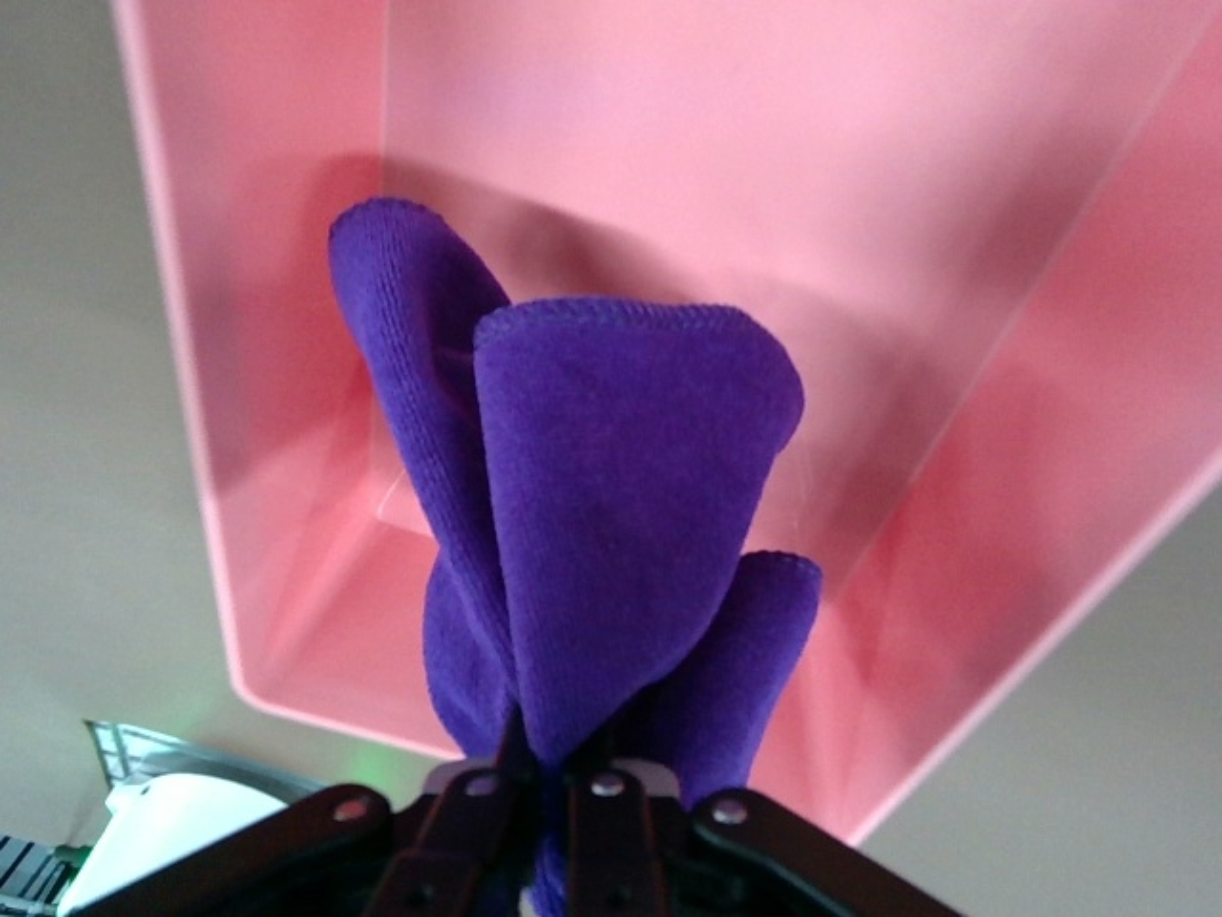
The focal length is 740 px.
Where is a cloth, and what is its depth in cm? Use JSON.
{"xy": [592, 440], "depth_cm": 14.5}
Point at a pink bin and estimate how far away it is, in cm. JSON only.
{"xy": [961, 195], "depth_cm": 22.9}
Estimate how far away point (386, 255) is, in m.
0.178
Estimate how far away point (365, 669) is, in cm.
30.2
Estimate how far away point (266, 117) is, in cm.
18.3
